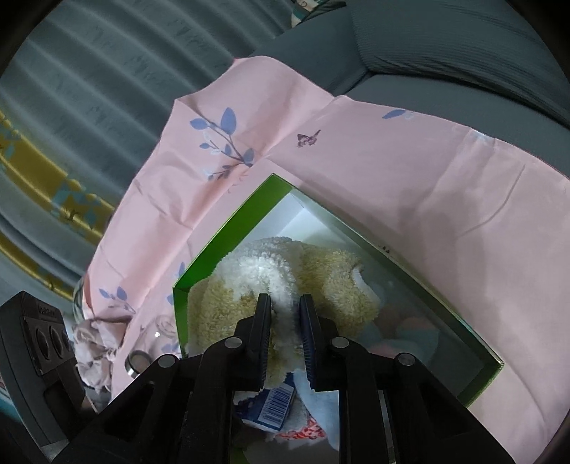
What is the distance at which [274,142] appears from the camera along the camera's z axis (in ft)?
1.474

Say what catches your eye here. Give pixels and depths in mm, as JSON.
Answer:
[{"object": "barcoded packet", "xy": [276, 407], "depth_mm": 120}]

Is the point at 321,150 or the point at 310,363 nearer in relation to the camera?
the point at 310,363

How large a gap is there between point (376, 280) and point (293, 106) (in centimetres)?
42.1

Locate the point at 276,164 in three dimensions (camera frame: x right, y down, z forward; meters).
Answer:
(-0.012, -0.148, 0.389)

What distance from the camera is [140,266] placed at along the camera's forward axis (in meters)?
0.509

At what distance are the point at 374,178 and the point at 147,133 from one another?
879mm

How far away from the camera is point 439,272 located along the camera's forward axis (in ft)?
0.507

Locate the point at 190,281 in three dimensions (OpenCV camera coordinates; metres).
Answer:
(-0.121, 0.048, 0.264)

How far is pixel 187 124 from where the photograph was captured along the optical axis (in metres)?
0.406

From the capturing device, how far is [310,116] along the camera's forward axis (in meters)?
0.421

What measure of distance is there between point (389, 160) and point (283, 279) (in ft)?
0.756

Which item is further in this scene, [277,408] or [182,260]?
[182,260]

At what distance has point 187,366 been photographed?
66 mm

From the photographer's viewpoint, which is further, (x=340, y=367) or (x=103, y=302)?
(x=103, y=302)

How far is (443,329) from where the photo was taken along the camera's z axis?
0.117 m

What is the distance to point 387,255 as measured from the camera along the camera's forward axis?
0.390ft

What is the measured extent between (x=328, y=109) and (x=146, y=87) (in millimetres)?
756
